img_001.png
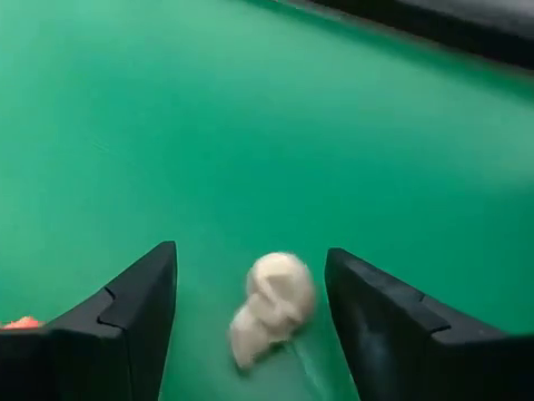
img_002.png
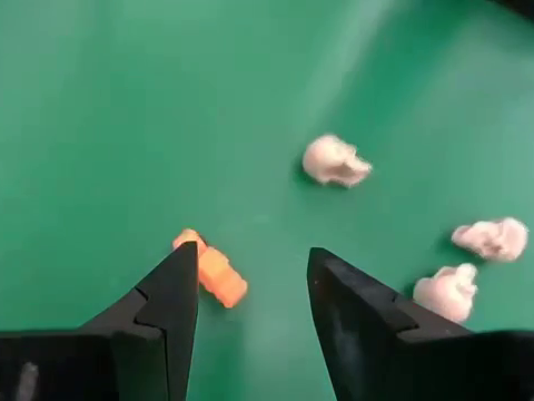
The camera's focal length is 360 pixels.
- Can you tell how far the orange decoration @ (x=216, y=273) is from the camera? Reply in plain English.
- It's roughly 5.7 in from the lens.
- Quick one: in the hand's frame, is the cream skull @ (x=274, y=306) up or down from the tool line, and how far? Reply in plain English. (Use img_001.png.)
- Nudge it 0.4 in down.
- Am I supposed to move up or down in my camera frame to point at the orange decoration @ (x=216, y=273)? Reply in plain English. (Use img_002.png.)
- Shift down, then it points at the orange decoration @ (x=216, y=273).
